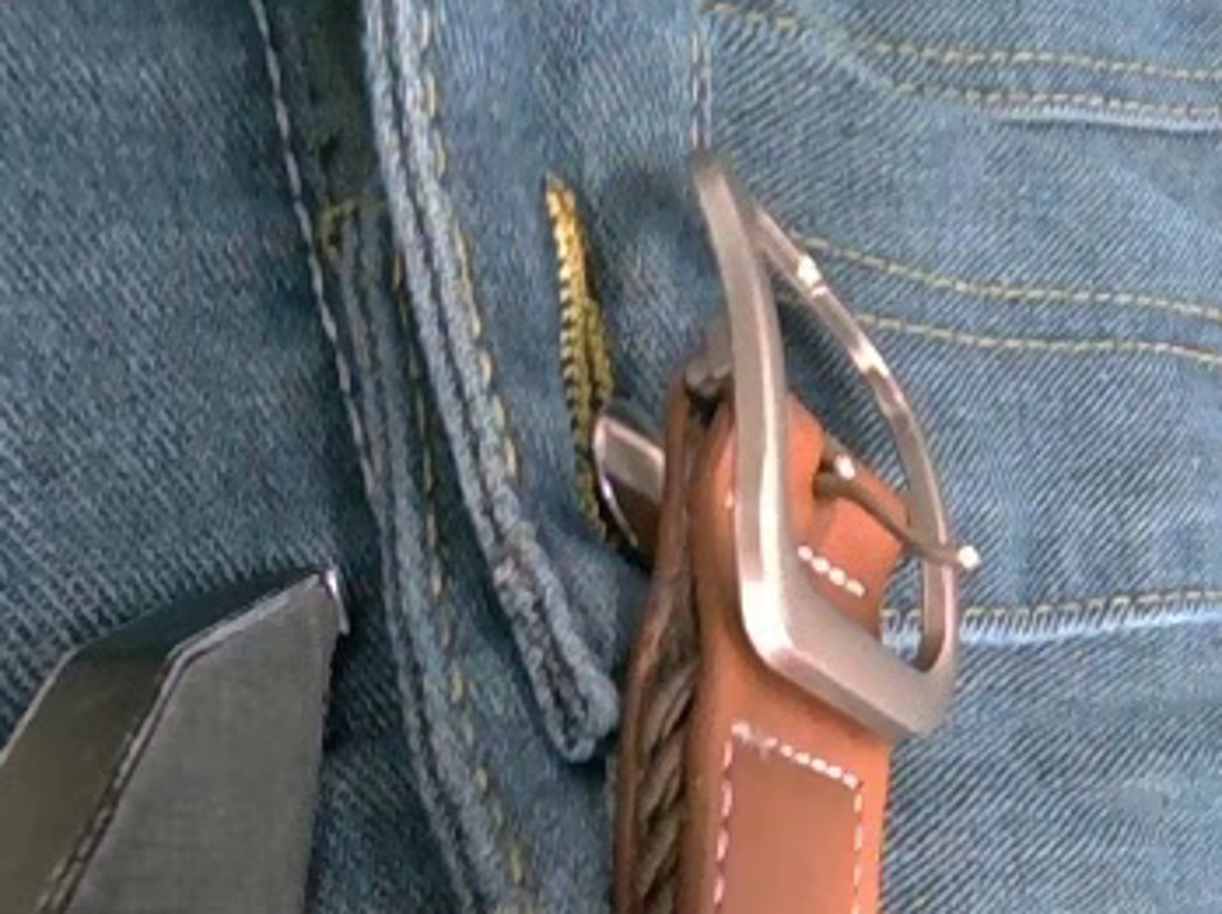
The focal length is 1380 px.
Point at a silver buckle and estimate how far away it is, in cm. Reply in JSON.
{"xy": [807, 642], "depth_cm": 10.1}
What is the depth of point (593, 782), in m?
0.102
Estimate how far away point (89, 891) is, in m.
0.063
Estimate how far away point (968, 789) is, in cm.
13.7
